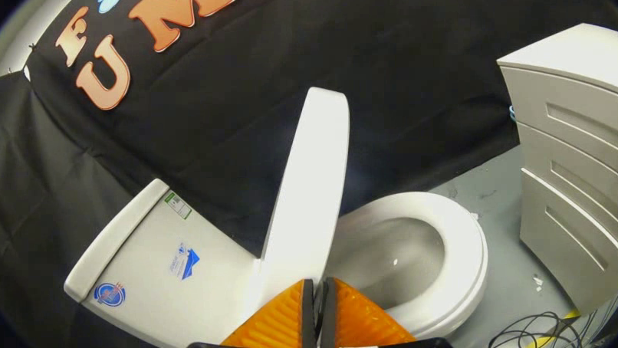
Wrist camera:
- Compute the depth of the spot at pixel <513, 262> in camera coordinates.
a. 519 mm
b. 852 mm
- a.
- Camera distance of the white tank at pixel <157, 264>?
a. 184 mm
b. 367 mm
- b.
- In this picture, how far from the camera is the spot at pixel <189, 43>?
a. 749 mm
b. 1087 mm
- a.
